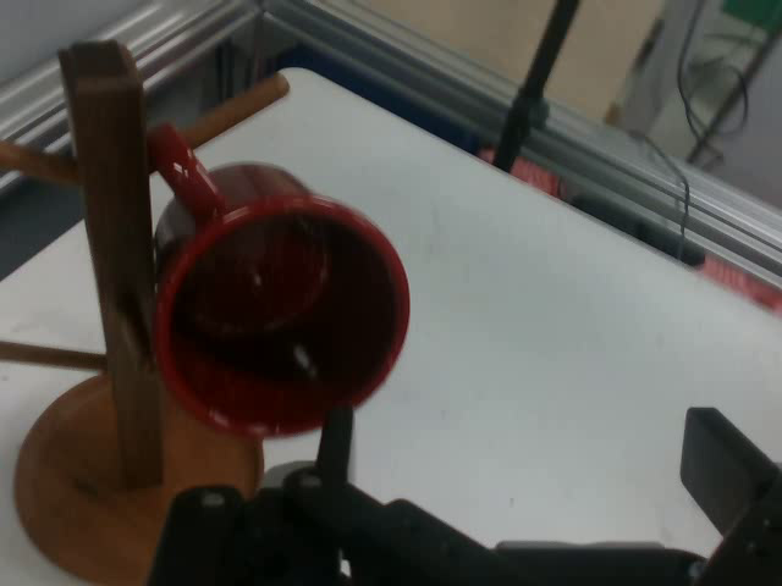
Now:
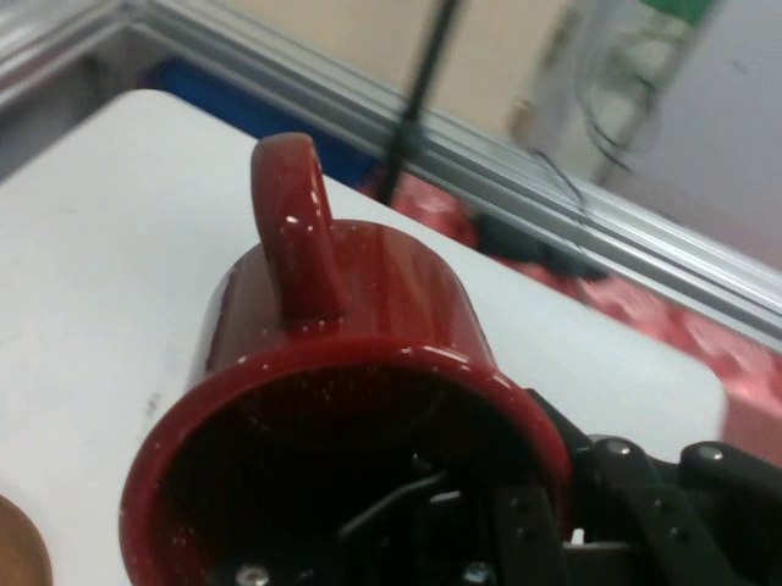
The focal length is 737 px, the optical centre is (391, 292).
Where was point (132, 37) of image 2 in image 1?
[262, 26]
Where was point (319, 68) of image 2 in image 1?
[437, 56]
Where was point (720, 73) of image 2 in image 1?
out of view
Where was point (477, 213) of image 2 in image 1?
[577, 193]
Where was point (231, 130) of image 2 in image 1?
[370, 105]
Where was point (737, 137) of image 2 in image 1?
out of view
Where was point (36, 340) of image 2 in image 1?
hidden
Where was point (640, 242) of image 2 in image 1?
[740, 223]
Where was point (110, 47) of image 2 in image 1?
[245, 34]
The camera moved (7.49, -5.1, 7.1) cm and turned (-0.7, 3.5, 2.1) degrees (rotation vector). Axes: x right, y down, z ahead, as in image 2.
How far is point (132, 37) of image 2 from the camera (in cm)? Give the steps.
Same point in image 1: (262, 26)
Lens distortion: small
Corrected for the turn = (262, 26) rotated by (0.7, -3.5, -2.1) degrees = (204, 18)
Disparity in x = 204 - 132 = 72 px
Pixels from centre = 204 - 391 = -187 px
Depth = (focal length × move right - pixels from centre × move ahead) / disparity = (737 × 7.49 - (-187) × 7.1) / 72 = (5520.13 - (-1327.7)) / 72 = 6847.83 / 72 = 95.1 cm
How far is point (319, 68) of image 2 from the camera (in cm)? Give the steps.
Same point in image 1: (437, 56)
Lens distortion: small
Corrected for the turn = (437, 56) rotated by (0.7, -3.5, -2.1) degrees = (383, 46)
Disparity in x = 383 - 319 = 64 px
Pixels from centre = 383 - 391 = -8 px
Depth = (focal length × move right - pixels from centre × move ahead) / disparity = (737 × 7.49 - (-8) × 7.1) / 64 = (5520.13 - (-56.8)) / 64 = 5576.93 / 64 = 87.1 cm
